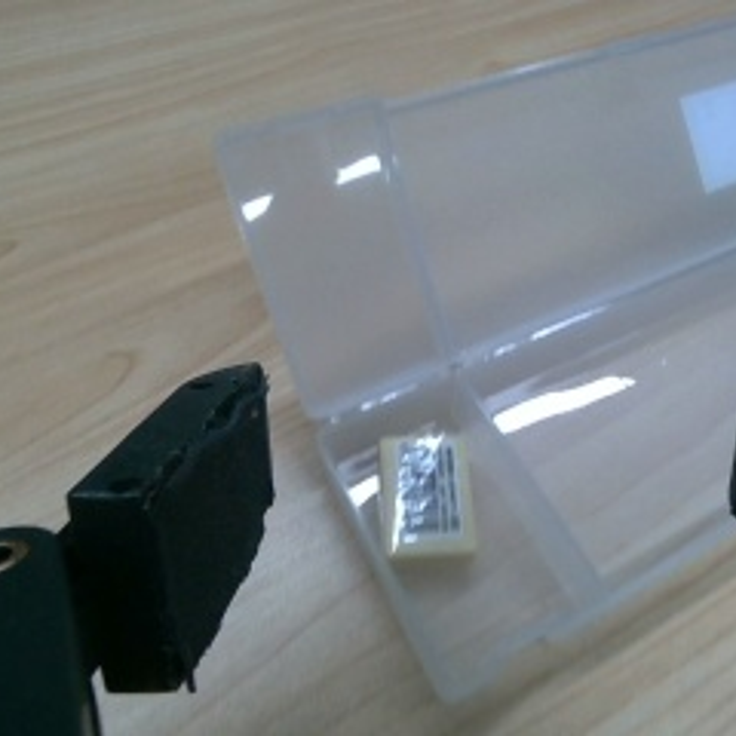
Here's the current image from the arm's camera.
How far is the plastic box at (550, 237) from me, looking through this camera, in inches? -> Looks like 7.7 inches.
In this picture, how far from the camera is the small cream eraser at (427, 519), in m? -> Roughly 0.168 metres from the viewpoint.
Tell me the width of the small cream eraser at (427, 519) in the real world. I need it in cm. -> roughly 2.3 centimetres
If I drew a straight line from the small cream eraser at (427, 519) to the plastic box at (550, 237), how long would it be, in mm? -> About 89 millimetres apart.
